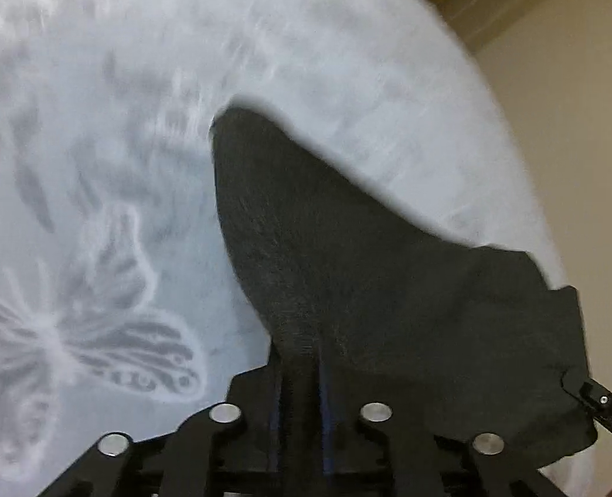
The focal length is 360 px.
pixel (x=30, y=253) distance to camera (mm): 126
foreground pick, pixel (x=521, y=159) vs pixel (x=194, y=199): pixel (x=194, y=199)
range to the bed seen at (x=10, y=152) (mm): 133
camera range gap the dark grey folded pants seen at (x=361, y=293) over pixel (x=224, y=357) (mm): 50
